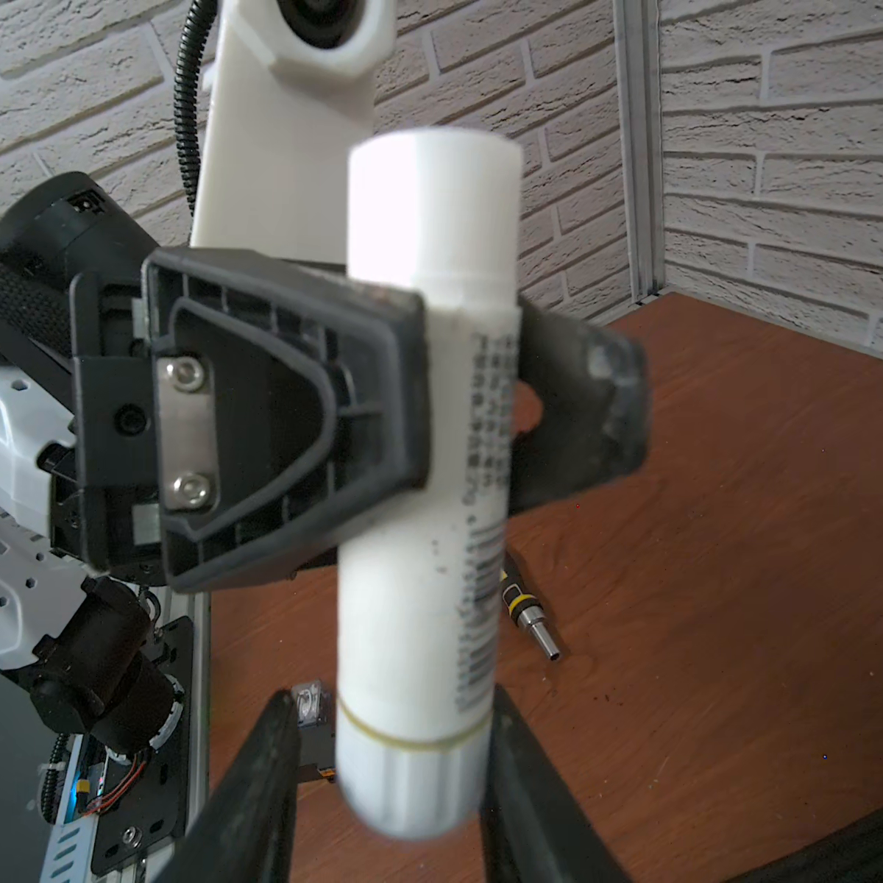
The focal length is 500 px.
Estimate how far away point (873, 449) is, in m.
0.41
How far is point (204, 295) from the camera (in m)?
0.09
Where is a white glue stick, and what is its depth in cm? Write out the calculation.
Location: (432, 215)
Edge pixels: (417, 838), (437, 128)
Size in pixels = sqrt((437 - 417)**2 + (838 - 128)**2) = 710 px
Actual size ~ 8.7 cm
Distance = focal length * actual size / size in pixels = 500 * 8.7 / 710 = 6.1 cm
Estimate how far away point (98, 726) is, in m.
0.38
